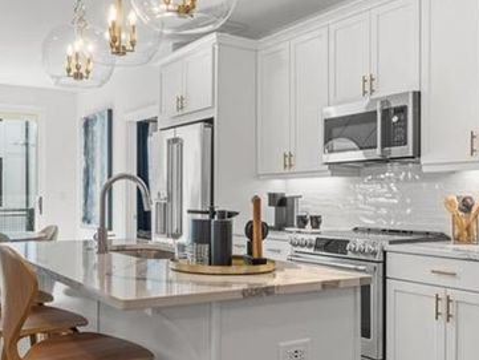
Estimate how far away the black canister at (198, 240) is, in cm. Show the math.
Endpoints: (199, 209), (198, 263)
True size: about 19.1 cm
Apparent size = sqrt((199 - 198)^2 + (263 - 209)^2) = 54 px
Focal length: about 580 px
Depth = focal length * true size / apparent size = 580 * 19.1 / 54 = 205.1 cm
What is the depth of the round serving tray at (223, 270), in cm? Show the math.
Endpoints: (171, 265), (276, 265)
True size: about 35.6 cm
Apparent size = 276 - 171 = 105 px
Depth = focal length * true size / apparent size = 580 * 35.6 / 105 = 196.6 cm
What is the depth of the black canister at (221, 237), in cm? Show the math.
Endpoints: (225, 209), (218, 266)
True size: about 19.6 cm
Apparent size = sqrt((225 - 218)^2 + (266 - 209)^2) = 57 px
Depth = focal length * true size / apparent size = 580 * 19.6 / 57 = 199.4 cm
